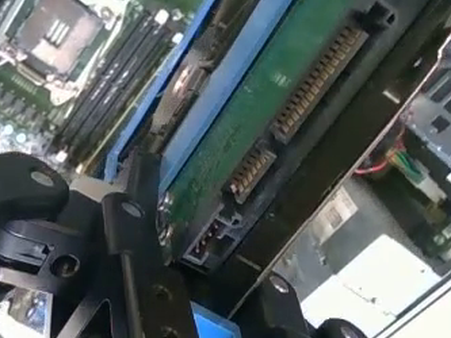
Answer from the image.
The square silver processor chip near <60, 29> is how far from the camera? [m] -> 0.429
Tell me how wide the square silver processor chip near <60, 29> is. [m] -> 0.049
